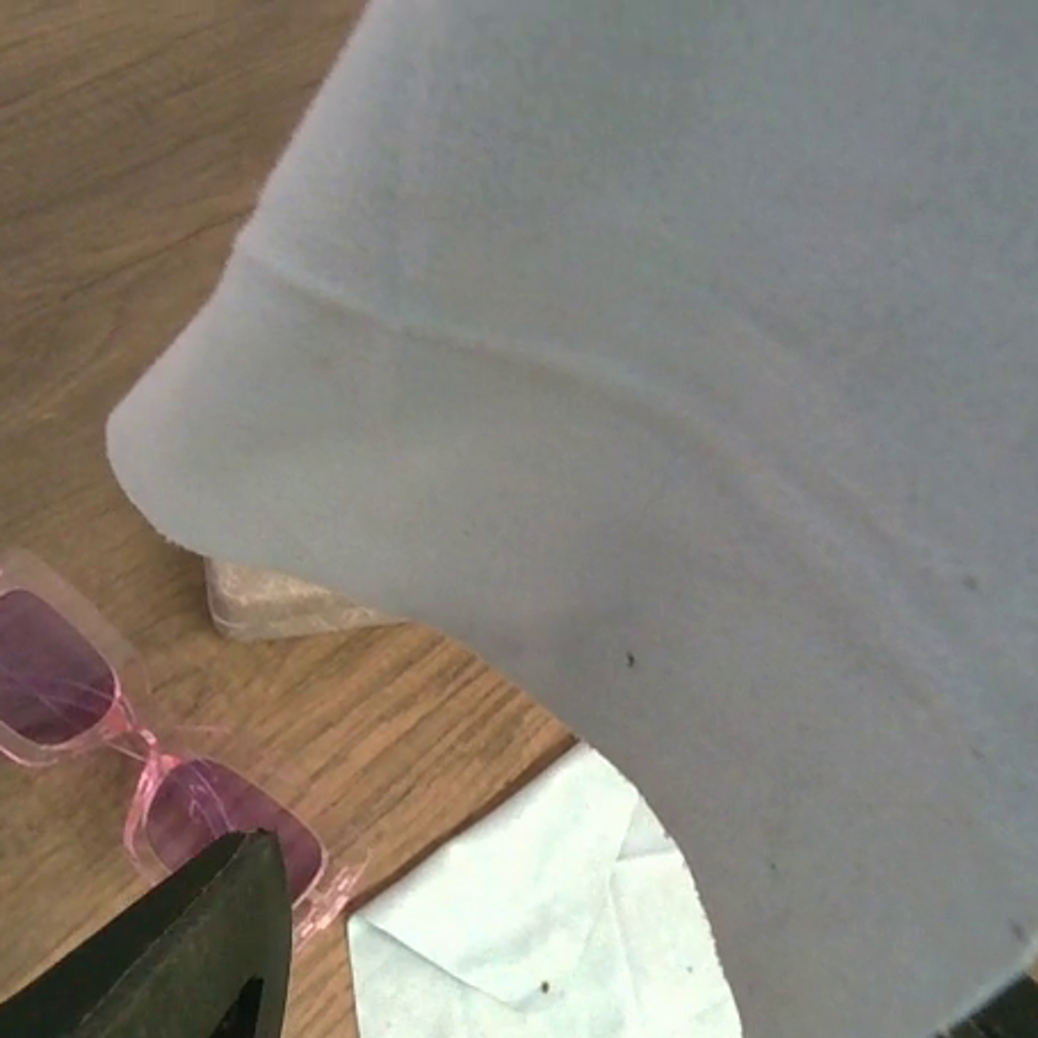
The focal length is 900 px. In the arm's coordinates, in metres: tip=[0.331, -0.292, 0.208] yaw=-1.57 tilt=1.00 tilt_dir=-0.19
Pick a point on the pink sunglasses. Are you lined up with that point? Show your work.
Pink sunglasses: pixel (126, 742)
Where the gripper would land if lowered vertically: (525, 881)
Error right in the picture ≈ -0.070 m
Error up in the picture ≈ 0.069 m
Picture right, in the arm's axes = (cos(yaw), sin(yaw)) = (cos(-1.57), sin(-1.57)) = (0.001, -1.000)
Picture up, in the arm's axes = (-sin(yaw), cos(yaw)) = (1.000, 0.001)
Move = error right · picture right + error up · picture up = -0.070 · (0.001, -1.000) + 0.069 · (1.000, 0.001) = (0.069, 0.070) m
New position = tip + move = (0.331, -0.292) + (0.069, 0.070) = (0.400, -0.222) m
Distance to move = √(0.069² + 0.070²) = 0.098 m
Lined up (within 0.02 m)? 0.098 ≥ 0.02, so no
